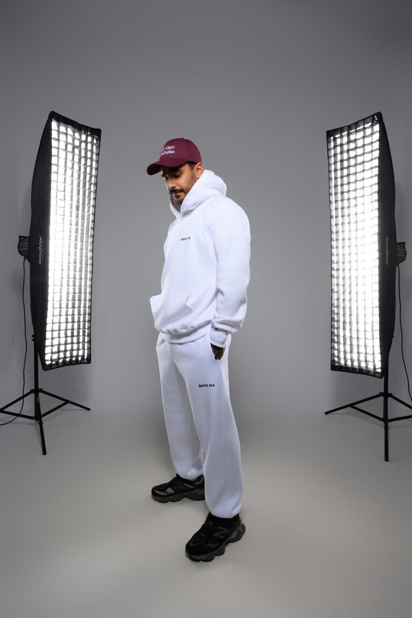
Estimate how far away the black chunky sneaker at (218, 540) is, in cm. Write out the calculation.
Edge pixels: (238, 514), (203, 562)
Actual span across the line of sight ≈ 24.8 cm
Span in the image = √((238 - 203)² + (562 - 514)²) = 59 px
Focal length ≈ 340 px
Depth = focal length · actual span / span in the image = 340 · 24.8 / 59 = 142.9 cm
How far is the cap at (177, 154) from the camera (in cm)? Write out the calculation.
Edge pixels: (146, 169), (200, 155)
Actual span across the line of sight ≈ 25.2 cm
Span in the image = √((200 - 146)² + (169 - 155)²) = 56 px
Depth = focal length · actual span / span in the image = 340 · 25.2 / 56 = 153.0 cm
